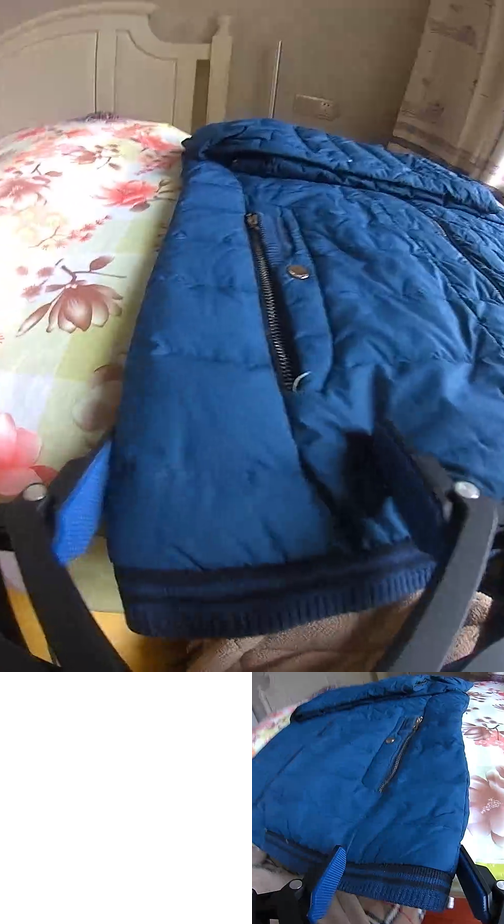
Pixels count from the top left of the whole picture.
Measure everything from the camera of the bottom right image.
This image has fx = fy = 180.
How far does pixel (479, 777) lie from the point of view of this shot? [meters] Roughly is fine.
0.17 m.
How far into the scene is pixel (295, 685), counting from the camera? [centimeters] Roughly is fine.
138 cm.
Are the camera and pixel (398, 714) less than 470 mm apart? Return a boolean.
True
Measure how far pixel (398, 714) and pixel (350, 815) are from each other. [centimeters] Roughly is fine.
21 cm.
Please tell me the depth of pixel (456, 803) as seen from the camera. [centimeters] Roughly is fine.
13 cm.
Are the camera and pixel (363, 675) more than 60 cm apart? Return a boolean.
True
